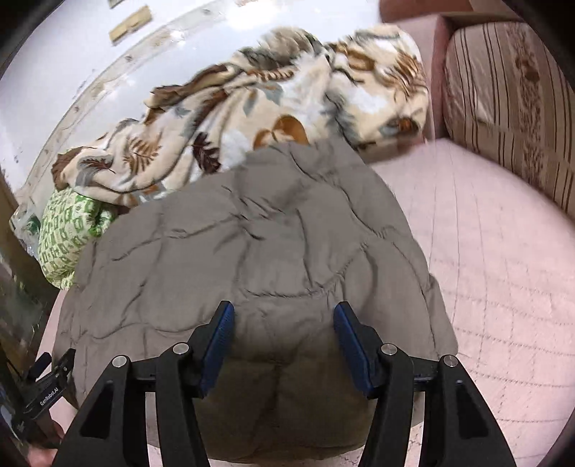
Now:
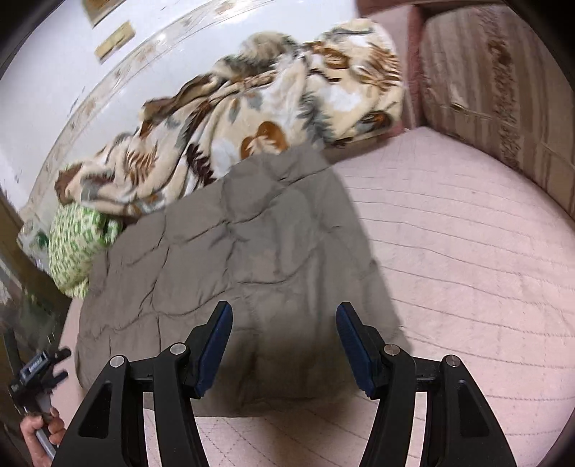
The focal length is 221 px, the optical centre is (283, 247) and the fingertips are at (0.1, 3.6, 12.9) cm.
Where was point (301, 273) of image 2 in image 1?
[338, 282]
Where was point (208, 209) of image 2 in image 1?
[216, 200]
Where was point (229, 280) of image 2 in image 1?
[241, 290]
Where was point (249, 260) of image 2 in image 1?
[267, 264]
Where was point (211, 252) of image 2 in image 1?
[219, 253]
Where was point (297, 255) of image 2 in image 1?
[333, 260]
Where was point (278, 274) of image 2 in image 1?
[306, 283]
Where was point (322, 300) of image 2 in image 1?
[373, 317]
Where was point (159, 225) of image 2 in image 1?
[154, 216]
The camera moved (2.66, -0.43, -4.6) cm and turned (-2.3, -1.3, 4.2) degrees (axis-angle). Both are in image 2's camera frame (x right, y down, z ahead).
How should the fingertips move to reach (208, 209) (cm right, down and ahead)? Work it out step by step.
Same point in image 1: (216, 200)
Lens distortion: small
Without the rotation = (216, 200) rotated by (2.3, 1.3, -4.2) degrees = (217, 196)
Disparity in y = 196 - 209 = -13 px
Pixels from centre = 196 - 247 = -51 px
Depth = (focal length · move down - pixels from centre · move ahead) / disparity = (221 · (-0.43) - (-51) · (-4.6)) / (-13) = (-95.03 - 234.6) / (-13) = -329.63 / (-13) = 25.4 cm
Right of the camera ≈ -9.1 cm
Down from the camera ≈ -4.6 cm
From the fingertips = (right, down, depth) - fingertips = (-9.1, -4.6, 25.4) - (0.1, 3.6, 12.9) = (-9.2, -8.2, 12.5) cm
If I closed now, would that point be between the fingertips? no
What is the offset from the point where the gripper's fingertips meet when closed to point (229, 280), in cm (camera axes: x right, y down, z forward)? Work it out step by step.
Same point in image 1: (241, 290)
Lens distortion: small
Without the rotation = (241, 290) rotated by (2.3, 1.3, -4.2) degrees = (249, 283)
Disparity in x = 249 - 229 = 20 px
Pixels from centre = 249 - 283 = -34 px
Depth = (focal length · move right - pixels from centre · move ahead) / disparity = (221 · 2.66 - (-34) · (-4.6)) / 20 = (587.86 - 156.4) / 20 = 431.46 / 20 = 21.6 cm
Right of the camera ≈ -5.5 cm
Down from the camera ≈ 3.3 cm
From the fingertips = (right, down, depth) - fingertips = (-5.5, 3.3, 21.6) - (0.1, 3.6, 12.9) = (-5.6, -0.3, 8.7) cm
If I closed now, would that point be between the fingertips? no
